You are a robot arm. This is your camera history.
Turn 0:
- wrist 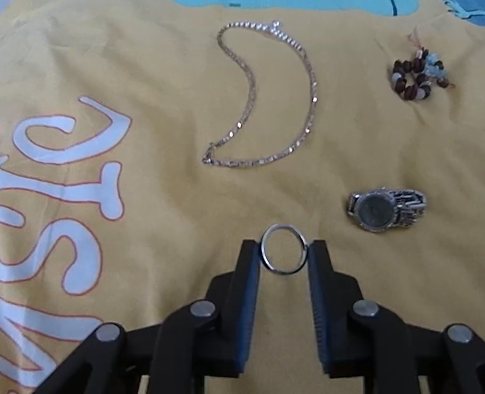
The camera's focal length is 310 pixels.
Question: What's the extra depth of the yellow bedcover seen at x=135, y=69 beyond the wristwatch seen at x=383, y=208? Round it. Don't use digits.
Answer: eight centimetres

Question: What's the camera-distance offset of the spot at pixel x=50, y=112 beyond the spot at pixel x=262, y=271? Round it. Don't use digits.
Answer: seven centimetres

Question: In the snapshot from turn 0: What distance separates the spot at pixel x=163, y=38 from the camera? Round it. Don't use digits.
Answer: twenty-five centimetres

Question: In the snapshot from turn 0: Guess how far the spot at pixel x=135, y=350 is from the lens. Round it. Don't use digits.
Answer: seven centimetres

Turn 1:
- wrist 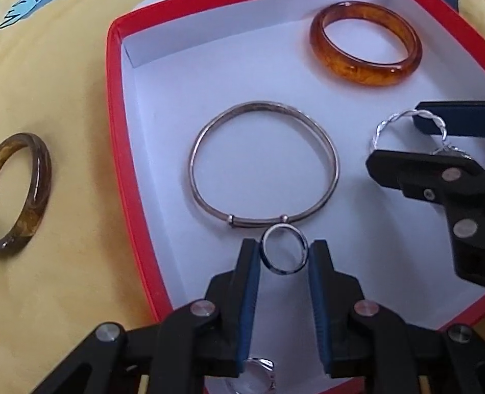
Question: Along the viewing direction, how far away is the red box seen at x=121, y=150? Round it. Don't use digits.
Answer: twelve centimetres

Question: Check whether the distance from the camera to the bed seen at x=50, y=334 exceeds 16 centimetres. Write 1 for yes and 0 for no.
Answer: 0

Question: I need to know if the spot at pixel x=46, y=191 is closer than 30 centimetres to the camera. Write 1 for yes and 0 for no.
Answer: 1

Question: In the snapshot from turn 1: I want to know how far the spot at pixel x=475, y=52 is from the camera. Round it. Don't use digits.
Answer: fourteen centimetres

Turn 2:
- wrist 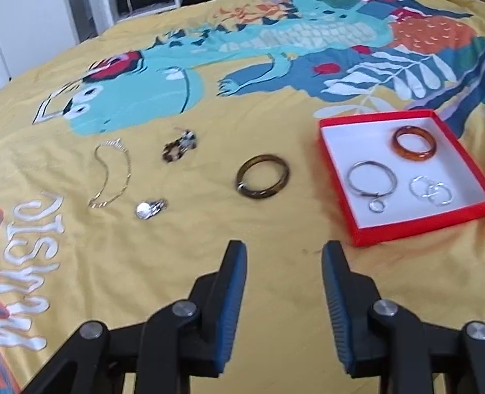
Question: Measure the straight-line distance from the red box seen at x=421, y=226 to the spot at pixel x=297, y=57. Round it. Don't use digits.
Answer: fifty-two centimetres

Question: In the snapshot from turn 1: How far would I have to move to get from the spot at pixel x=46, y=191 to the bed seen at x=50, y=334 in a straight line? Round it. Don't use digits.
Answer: seven centimetres

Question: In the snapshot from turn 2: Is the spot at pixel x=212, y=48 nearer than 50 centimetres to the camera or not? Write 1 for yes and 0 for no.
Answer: 0

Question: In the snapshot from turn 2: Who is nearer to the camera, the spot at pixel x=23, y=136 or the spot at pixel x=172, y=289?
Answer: the spot at pixel x=172, y=289

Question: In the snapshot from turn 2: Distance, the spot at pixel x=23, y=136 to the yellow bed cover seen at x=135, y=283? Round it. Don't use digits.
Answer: fifty-five centimetres

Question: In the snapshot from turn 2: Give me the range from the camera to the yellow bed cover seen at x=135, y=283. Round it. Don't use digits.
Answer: thirty-five centimetres

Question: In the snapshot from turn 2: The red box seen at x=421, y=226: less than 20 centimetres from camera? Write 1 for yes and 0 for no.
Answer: 0

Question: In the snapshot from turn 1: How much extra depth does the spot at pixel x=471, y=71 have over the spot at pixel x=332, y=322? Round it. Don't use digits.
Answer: seven centimetres

